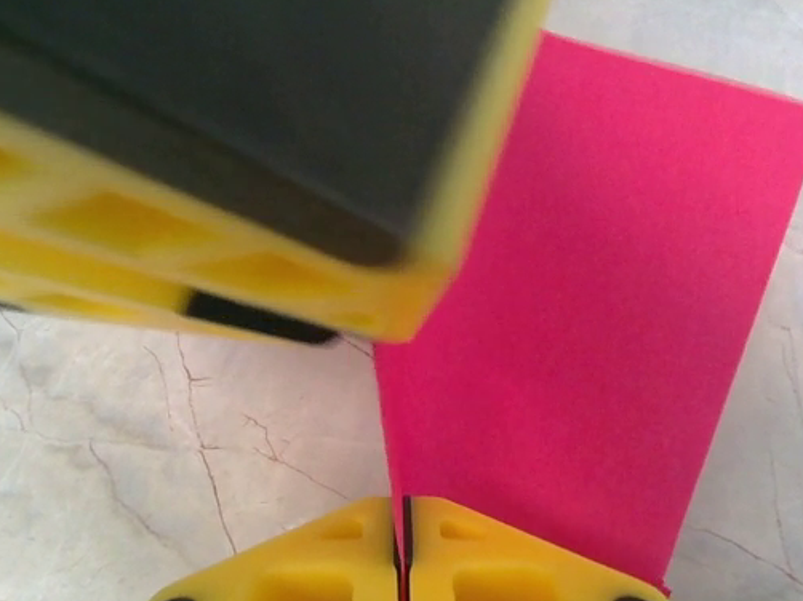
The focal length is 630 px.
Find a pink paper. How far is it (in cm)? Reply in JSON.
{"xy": [552, 403], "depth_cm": 12.8}
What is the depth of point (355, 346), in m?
0.134
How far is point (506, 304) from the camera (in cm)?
13.7
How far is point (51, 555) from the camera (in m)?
0.111
